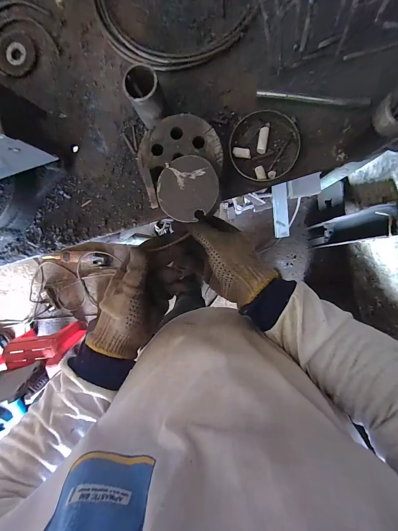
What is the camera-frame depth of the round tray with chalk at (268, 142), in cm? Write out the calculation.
Edge pixels: (263, 110), (263, 184)
Physical size across the view ≈ 9.9 cm
Apparent size = 184 - 110 = 74 px
Focal length ≈ 250 px
Distance from the camera = focal length × physical size / apparent size = 250 × 9.9 / 74 = 33.4 cm
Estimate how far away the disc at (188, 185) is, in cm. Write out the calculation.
Edge pixels: (189, 155), (189, 222)
Physical size across the view ≈ 7.6 cm
Apparent size = 222 - 155 = 67 px
Distance from the camera = focal length × physical size / apparent size = 250 × 7.6 / 67 = 28.4 cm
